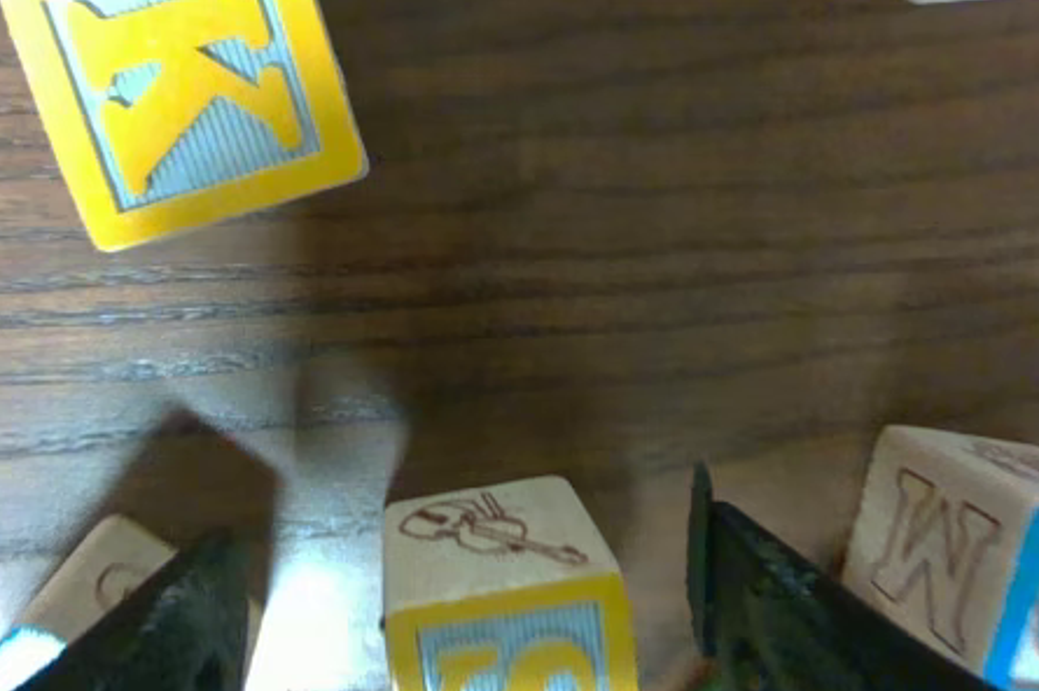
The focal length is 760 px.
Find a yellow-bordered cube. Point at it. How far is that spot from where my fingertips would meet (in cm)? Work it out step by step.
Where the fingertips would meet: at (450, 585), depth ~ 9.5 cm
Yellow-bordered cube: at (166, 29), depth ~ 7.8 cm
Ahead = object depth - fingertip depth = 7.8 - 9.5 = -1.7 cm
Right of the fingertips ~ -2.9 cm
Down from the fingertips ~ -6.4 cm
Straight-line distance = sqrt(ahead**2 + right**2 + down**2) = sqrt((-1.7)**2 + (-2.9)**2 + (-6.4)**2) = 7.2 cm
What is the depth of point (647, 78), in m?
0.114
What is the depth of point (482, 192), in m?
0.114
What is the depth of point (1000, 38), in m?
0.119
